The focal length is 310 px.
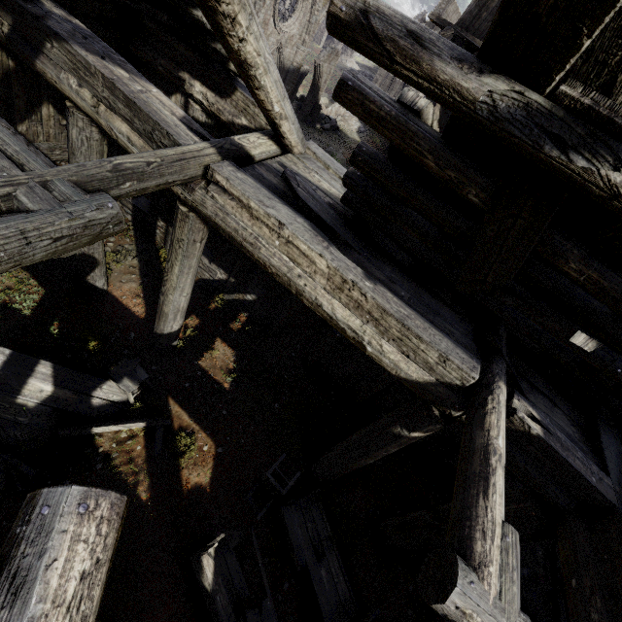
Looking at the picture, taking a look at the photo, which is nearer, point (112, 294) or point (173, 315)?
point (173, 315)

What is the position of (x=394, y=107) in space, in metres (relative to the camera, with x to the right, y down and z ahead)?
(0.59, -1.44, 2.20)

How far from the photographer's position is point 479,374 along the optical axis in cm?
410

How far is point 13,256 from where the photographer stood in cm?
236

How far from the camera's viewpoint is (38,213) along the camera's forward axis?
8.16ft

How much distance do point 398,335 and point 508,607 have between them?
8.27 ft

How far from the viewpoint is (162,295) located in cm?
632

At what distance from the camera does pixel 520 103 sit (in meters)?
1.50

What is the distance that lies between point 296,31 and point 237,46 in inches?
675

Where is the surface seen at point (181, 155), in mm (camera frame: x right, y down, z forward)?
(-1600, -1912, 3836)

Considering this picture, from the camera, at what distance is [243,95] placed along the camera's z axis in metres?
5.91

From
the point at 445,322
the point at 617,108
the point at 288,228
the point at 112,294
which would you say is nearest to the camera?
the point at 617,108

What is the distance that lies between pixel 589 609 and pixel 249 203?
5876 millimetres

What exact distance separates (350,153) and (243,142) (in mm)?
19434

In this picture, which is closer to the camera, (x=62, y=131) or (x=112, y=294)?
(x=62, y=131)

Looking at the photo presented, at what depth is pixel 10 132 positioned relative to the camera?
2.87 metres

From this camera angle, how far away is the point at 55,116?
665cm

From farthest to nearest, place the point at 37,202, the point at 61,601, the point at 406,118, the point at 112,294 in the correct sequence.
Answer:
the point at 112,294, the point at 37,202, the point at 406,118, the point at 61,601

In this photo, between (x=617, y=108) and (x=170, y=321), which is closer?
(x=617, y=108)

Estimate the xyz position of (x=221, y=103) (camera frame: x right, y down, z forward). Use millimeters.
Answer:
(-1787, -4126, 6184)

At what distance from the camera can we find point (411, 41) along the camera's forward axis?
61.3 inches

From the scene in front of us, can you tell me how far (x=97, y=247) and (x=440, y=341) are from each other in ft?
23.9

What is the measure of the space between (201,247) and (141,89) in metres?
2.27
